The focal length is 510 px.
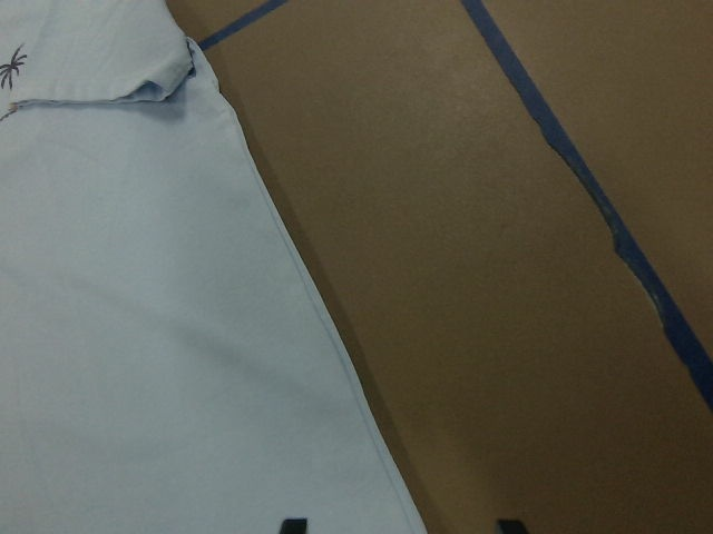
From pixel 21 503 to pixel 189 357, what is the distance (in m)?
0.129

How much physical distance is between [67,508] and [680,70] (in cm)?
39.3

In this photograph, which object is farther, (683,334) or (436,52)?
(436,52)

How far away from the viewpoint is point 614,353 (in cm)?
22.2

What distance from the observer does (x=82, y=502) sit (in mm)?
280

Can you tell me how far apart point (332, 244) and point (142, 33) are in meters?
0.244

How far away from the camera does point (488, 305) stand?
24.6 centimetres

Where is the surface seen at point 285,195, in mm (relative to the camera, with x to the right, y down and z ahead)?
(-42, -41, 303)

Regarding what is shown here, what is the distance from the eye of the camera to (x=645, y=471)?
0.206 meters

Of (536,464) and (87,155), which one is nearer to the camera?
(536,464)

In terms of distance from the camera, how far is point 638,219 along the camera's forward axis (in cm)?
23.6

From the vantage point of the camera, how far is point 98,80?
389 millimetres

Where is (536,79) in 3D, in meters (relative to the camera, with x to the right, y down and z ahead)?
(0.095, -0.099, 0.275)

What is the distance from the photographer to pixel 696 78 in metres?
0.248

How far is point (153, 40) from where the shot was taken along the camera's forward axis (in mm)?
378

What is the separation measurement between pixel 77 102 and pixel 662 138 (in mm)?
391

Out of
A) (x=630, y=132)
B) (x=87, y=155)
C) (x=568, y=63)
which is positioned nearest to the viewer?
(x=630, y=132)

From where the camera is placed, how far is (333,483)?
0.241 metres

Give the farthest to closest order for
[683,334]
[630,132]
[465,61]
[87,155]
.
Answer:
[87,155] → [465,61] → [630,132] → [683,334]

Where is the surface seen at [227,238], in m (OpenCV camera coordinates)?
(-0.077, -0.016, 0.305)

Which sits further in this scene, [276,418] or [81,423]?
[81,423]

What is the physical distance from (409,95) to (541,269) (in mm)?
128

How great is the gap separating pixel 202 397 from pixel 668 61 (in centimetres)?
29.6
